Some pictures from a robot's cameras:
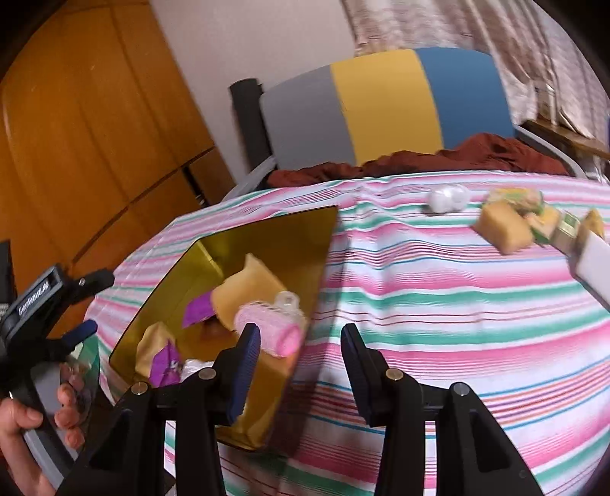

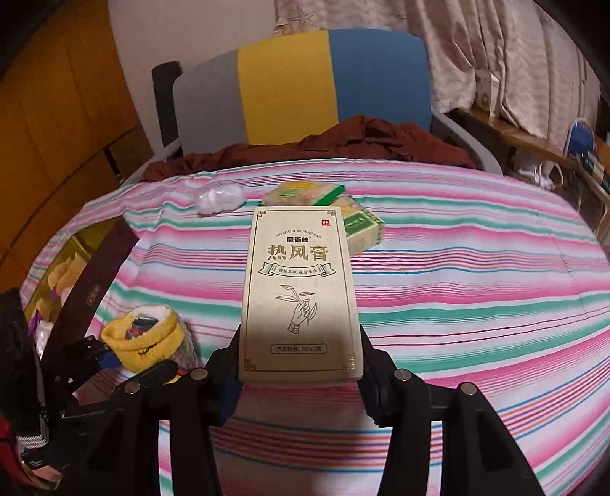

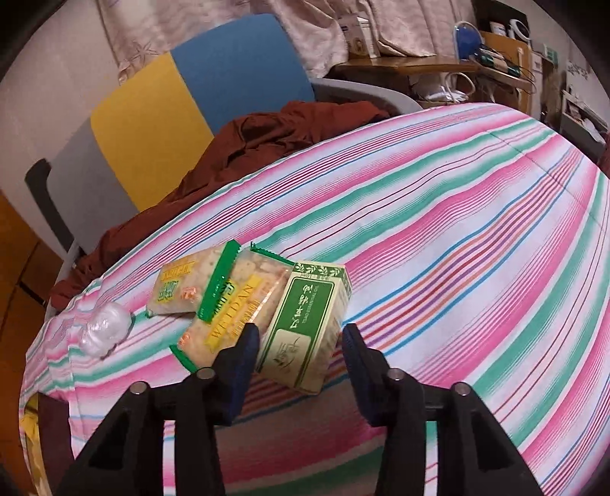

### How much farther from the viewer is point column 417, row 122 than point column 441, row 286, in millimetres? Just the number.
125

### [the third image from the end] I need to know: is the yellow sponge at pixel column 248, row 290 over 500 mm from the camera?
nope

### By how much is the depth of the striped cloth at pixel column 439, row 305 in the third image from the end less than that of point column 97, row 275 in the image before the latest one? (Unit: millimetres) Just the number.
54

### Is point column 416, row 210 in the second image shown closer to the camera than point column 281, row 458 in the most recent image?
nope

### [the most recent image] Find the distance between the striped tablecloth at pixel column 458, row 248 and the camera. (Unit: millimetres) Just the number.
140

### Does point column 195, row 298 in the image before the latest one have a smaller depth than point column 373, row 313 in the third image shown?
nope

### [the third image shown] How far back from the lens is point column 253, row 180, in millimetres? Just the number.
273

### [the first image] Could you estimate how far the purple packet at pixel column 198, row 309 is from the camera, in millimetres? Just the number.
268

